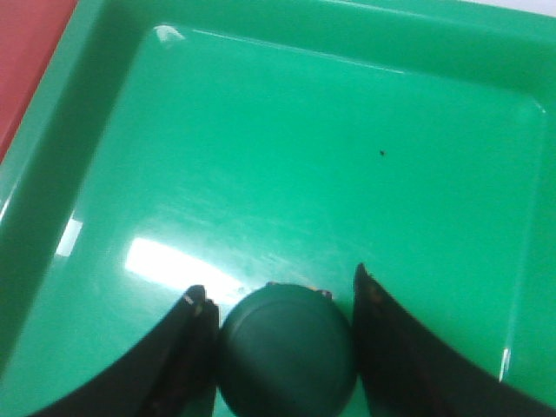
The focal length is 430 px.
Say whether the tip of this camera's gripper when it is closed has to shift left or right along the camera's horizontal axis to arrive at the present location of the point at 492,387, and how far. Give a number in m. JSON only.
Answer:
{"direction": "right", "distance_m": 0.030}

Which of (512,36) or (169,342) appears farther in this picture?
(512,36)

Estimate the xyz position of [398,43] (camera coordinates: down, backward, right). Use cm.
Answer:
(-7.5, -21.0, 6.0)

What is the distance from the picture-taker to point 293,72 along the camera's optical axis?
0.23m

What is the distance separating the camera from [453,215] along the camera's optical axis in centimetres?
20.4

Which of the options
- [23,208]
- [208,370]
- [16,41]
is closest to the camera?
[208,370]

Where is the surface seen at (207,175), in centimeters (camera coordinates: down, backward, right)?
(-1.2, -21.9, -3.5)

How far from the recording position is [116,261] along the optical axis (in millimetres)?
208

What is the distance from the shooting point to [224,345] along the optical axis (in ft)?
0.28

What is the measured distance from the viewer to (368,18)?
0.20 meters

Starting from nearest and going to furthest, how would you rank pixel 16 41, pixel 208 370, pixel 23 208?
pixel 208 370 < pixel 23 208 < pixel 16 41

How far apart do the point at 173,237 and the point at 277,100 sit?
0.09 m

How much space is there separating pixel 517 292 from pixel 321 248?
8.8 centimetres

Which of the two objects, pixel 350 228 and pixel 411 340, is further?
pixel 350 228

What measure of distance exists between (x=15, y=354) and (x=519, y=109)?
266mm

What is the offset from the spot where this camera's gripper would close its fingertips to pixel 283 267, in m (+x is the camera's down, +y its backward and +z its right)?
(0.001, -0.086, 0.001)

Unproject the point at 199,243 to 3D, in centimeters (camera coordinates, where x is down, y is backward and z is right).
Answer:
(2.2, -20.9, -3.7)

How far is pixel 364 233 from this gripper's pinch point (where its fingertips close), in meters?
0.10

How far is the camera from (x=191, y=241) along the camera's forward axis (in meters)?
0.21

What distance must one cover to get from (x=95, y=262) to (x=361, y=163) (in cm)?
13.9

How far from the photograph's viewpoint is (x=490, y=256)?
0.647 ft

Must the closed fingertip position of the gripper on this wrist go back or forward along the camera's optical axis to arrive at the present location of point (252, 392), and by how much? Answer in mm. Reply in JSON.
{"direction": "back", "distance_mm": 23}

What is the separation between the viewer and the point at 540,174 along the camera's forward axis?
20.2 cm

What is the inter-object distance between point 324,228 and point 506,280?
0.08 m

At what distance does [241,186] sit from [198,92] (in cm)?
5.9

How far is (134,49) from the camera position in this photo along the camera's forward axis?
239 mm
